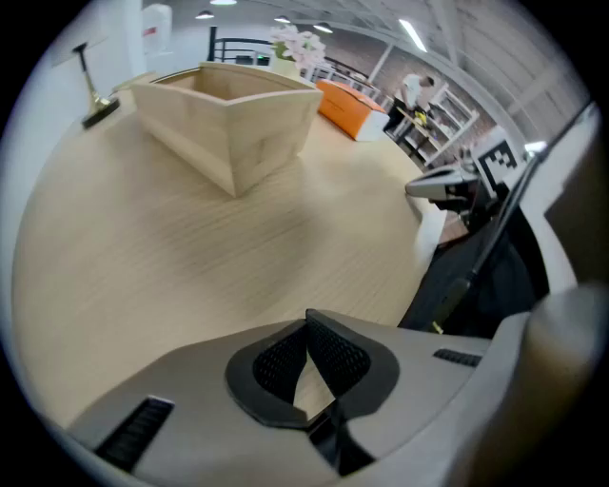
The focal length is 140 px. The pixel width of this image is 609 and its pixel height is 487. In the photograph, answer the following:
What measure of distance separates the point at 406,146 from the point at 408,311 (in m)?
4.391

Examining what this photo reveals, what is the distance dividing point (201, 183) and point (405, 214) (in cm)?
28.0

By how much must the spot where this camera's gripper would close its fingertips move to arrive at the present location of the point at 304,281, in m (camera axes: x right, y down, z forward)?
(-0.010, -0.020, 0.009)

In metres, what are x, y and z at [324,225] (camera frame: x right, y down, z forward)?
(0.018, -0.016, 0.144)

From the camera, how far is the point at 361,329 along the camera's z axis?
73mm

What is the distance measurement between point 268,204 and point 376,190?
165mm

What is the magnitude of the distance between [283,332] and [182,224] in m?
0.120

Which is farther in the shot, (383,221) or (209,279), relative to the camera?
(383,221)

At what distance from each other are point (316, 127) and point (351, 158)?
9.2 cm

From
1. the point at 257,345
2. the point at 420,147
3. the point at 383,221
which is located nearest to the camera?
the point at 257,345

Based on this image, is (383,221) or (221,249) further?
(383,221)

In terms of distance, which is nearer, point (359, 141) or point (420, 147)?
point (359, 141)

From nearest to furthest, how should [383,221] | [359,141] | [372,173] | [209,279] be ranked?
[209,279] < [383,221] < [372,173] < [359,141]

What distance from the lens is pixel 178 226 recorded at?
0.100m

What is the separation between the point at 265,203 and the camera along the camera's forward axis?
131mm

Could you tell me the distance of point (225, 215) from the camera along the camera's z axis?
11.5 cm

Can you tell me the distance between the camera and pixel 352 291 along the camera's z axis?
0.128 m

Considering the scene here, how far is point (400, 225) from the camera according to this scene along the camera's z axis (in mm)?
188

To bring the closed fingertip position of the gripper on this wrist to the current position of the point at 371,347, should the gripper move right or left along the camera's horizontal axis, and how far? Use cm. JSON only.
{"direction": "right", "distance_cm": 2.2}

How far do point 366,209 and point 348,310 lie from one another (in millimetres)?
125

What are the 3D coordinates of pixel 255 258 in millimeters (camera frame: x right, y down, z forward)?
(-42, 13, 112)

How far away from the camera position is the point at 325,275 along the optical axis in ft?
0.413

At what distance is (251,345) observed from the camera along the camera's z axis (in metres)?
0.060

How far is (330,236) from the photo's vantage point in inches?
5.61

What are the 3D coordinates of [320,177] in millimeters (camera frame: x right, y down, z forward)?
(17, -81, 170)

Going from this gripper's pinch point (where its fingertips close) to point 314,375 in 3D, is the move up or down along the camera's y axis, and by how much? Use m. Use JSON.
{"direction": "down", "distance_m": 0.054}

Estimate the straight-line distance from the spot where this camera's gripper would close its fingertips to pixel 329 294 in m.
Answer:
0.018
